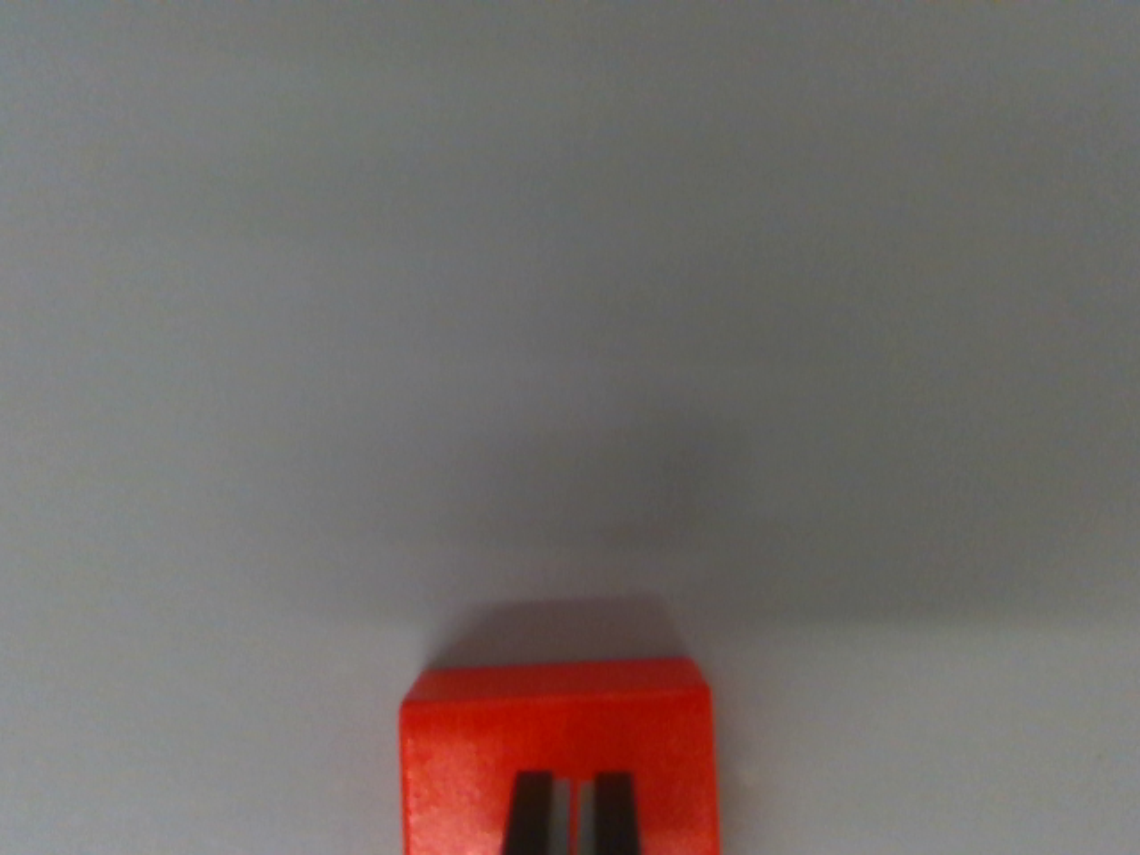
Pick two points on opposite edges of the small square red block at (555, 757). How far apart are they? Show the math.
Actual size ≈ 4.3 cm
Edge pixels: (401, 757), (713, 757)
Size in pixels = 713 - 401 = 312 px
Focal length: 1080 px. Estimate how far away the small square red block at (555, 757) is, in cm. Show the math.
Depth = focal length × actual size / size in pixels = 1080 × 4.3 / 312 = 14.9 cm
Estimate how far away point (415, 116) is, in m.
0.168
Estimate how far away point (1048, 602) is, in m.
0.171
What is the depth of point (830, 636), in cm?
17.1
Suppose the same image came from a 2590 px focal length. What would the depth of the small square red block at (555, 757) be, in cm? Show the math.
Depth = focal length × actual size / size in pixels = 2590 × 4.3 / 312 = 35.7 cm
